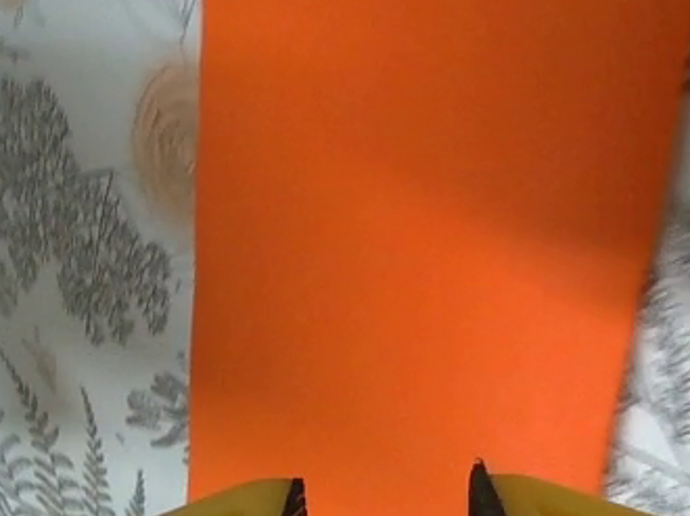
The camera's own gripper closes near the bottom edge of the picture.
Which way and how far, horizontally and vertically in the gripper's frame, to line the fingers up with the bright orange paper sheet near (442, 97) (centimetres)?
right 0.9 centimetres / up 3.0 centimetres

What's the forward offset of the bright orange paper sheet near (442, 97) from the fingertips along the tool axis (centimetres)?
6.0 centimetres

